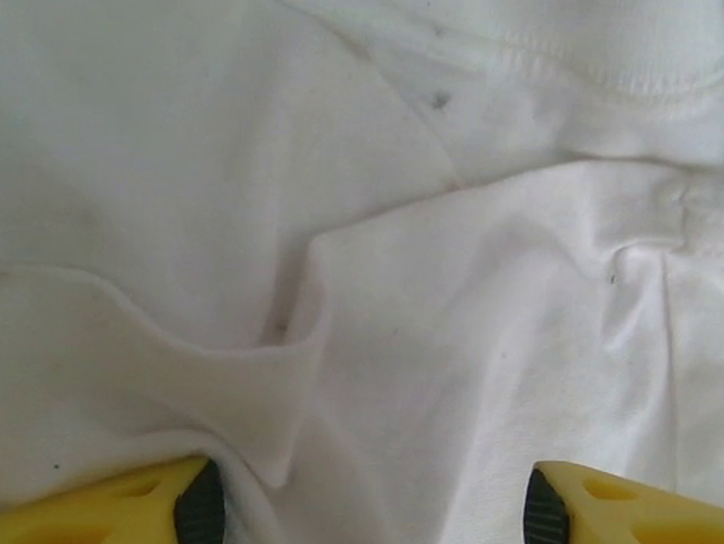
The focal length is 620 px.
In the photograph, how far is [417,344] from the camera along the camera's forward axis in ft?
0.40

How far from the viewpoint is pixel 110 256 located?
96 millimetres

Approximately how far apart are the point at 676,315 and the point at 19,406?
0.481 ft

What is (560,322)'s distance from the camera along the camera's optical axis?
0.14 meters

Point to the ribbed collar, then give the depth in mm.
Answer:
[627, 39], 114 mm

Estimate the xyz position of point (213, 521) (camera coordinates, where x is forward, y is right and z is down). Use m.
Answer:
(0.093, -0.022, 0.038)

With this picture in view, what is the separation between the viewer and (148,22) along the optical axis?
9.9cm

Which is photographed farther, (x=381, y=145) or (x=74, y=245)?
(x=381, y=145)

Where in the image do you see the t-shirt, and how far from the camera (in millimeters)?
[470,355], 124 millimeters

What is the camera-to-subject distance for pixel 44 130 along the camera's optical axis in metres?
0.09

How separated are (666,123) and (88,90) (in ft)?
0.35

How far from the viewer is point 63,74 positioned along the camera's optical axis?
0.09m

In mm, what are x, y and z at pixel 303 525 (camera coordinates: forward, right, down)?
(109, -10, 45)

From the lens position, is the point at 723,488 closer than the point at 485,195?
No

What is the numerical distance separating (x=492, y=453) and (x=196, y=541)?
0.221 ft

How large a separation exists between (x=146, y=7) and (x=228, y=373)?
0.06m

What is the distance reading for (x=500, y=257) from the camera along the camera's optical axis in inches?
4.97

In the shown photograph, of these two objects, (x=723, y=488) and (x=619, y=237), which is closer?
(x=619, y=237)

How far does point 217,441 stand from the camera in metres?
0.10
